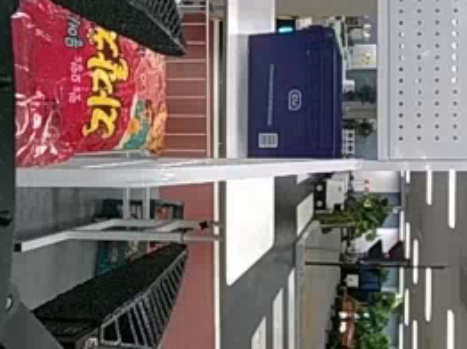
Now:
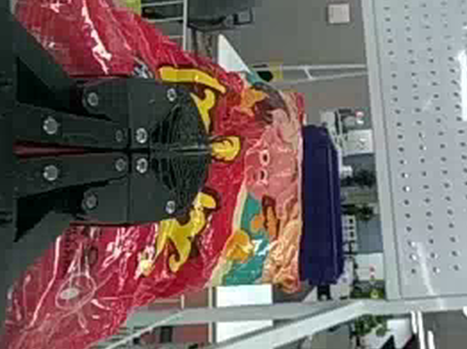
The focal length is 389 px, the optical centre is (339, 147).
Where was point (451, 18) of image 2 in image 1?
out of view
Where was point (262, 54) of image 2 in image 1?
out of view
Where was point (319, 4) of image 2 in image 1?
out of view
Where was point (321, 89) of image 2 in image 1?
out of view
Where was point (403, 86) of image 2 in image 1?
out of view
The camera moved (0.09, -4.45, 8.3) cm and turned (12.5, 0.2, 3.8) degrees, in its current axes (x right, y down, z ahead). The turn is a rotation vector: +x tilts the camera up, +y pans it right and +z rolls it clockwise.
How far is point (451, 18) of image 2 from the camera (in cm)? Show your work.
Match in image 1: out of view, so can't triangulate
Depth ~ 51.3 cm
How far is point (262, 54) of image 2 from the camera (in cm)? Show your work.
Match in image 1: out of view, so can't triangulate
Depth ~ 239.7 cm
